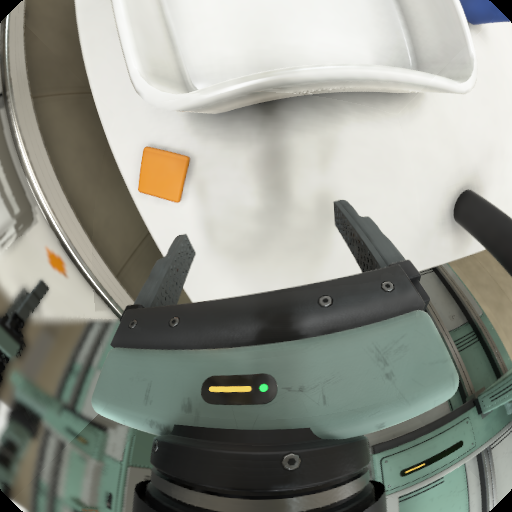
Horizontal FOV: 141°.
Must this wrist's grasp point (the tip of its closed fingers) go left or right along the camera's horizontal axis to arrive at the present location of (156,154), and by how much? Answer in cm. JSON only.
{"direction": "left", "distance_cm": 9.9}

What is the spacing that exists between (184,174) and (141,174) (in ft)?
0.158

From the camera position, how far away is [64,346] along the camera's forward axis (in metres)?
0.129

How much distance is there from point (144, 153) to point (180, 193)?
0.188ft

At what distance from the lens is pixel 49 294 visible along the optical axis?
0.128 m

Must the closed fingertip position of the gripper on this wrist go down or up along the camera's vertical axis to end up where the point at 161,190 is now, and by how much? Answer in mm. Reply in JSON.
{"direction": "up", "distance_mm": 47}

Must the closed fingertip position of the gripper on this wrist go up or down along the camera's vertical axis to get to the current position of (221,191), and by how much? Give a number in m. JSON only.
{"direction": "up", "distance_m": 0.045}

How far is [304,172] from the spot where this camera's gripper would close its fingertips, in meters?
0.085

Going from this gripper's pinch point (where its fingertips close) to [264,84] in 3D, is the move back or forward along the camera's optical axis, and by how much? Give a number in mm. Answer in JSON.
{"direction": "back", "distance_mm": 72}

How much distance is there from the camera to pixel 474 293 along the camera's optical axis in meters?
0.921

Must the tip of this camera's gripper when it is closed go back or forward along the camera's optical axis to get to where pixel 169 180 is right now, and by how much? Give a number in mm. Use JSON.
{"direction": "forward", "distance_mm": 35}

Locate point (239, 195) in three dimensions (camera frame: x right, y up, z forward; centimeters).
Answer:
(-1.7, 6.1, 20.6)

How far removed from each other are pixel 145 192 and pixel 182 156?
5.8cm

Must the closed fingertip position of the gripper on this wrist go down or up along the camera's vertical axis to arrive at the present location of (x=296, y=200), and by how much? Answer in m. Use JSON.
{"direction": "up", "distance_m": 0.037}

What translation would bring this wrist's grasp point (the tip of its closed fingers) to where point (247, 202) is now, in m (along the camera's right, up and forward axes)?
(-0.012, 0.035, 0.059)

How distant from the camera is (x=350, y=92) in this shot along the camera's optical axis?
0.137m

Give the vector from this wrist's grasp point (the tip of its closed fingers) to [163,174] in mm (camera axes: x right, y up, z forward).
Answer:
(-95, 60, 31)

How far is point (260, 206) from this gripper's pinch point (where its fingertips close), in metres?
0.069

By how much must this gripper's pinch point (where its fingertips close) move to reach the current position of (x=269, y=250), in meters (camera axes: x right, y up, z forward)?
(0.013, -0.014, 0.095)

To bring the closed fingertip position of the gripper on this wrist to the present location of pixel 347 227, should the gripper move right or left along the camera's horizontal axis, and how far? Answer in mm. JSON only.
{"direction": "right", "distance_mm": 52}
